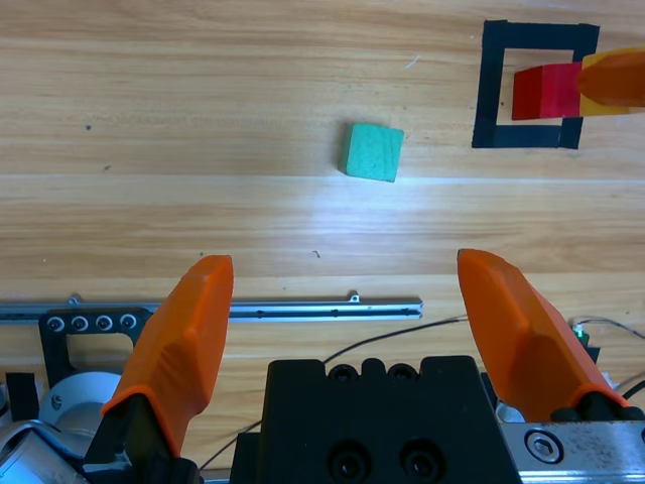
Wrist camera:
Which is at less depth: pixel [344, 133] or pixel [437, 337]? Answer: pixel [344, 133]
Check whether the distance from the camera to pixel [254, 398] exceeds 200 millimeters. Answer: Yes.
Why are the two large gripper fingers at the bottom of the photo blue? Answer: They aren't blue; they're orange.
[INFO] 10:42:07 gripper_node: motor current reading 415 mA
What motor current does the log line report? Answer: 415 mA
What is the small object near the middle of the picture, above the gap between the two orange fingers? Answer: A green cube
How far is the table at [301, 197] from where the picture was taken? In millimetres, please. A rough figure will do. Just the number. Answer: 350
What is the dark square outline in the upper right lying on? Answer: The wooden table
